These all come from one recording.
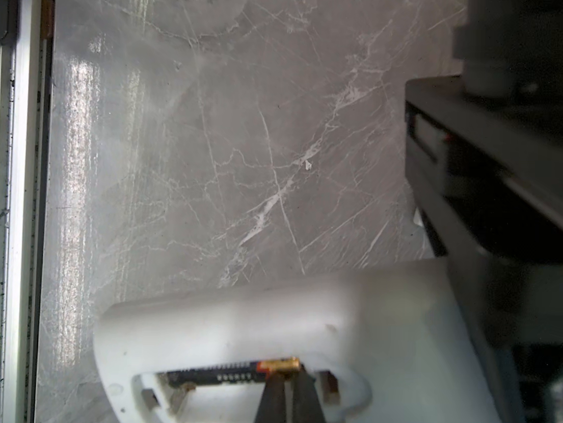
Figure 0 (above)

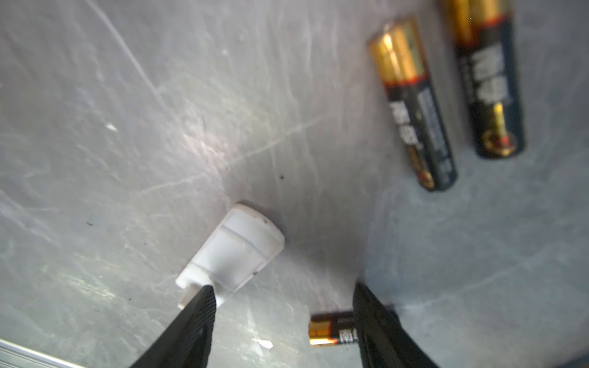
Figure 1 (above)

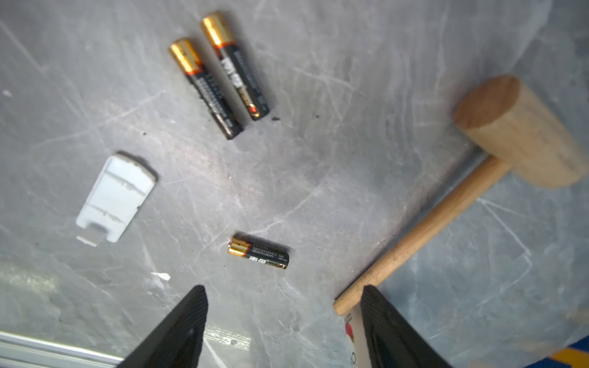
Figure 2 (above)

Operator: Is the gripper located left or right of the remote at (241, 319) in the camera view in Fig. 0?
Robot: right
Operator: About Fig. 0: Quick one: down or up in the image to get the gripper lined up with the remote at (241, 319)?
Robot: up
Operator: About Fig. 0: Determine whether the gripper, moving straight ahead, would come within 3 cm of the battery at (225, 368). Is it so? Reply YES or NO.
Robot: YES
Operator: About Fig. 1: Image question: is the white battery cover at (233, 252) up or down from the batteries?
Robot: up
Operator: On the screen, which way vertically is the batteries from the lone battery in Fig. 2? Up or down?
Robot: up
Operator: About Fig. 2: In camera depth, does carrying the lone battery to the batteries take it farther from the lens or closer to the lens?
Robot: closer
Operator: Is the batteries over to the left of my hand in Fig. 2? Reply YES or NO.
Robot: YES
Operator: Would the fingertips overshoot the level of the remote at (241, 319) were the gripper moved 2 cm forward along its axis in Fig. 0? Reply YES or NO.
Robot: YES
